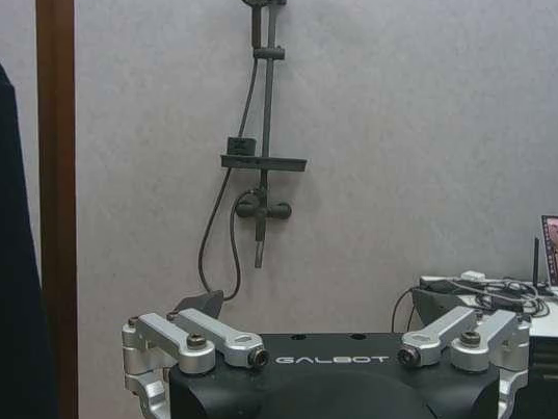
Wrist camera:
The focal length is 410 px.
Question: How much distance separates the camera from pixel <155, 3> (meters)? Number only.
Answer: 1.419

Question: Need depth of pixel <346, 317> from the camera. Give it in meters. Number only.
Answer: 1.515

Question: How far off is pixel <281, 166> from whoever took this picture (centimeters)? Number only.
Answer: 136.0

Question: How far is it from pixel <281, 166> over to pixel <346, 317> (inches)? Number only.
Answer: 24.2

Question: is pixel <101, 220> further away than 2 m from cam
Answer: No.

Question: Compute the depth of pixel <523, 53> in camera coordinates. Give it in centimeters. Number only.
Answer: 138.9

